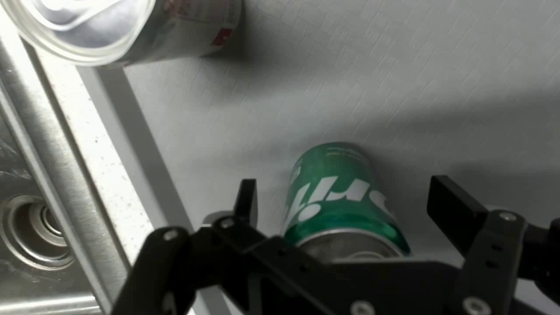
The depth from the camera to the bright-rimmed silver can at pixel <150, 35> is 102 mm.
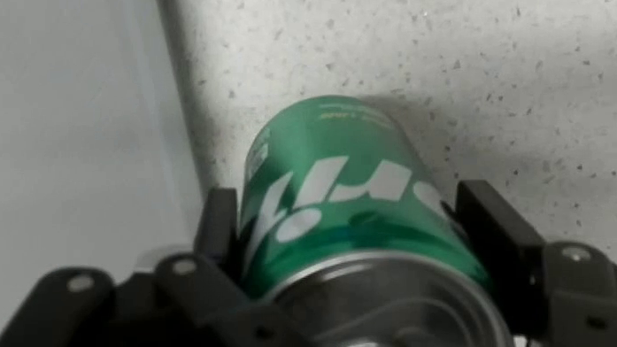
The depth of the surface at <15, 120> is 220 mm.
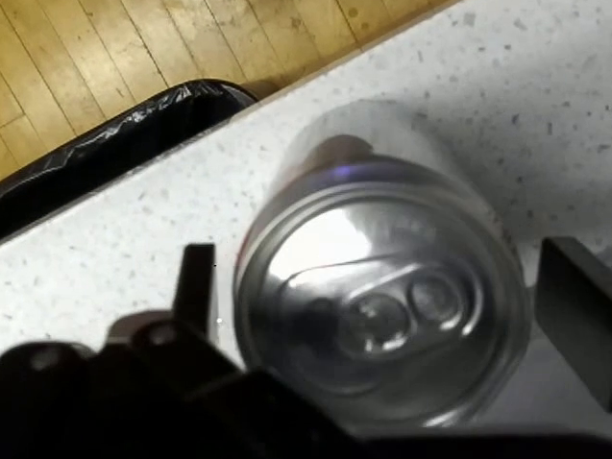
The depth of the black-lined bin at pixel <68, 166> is 566 mm.
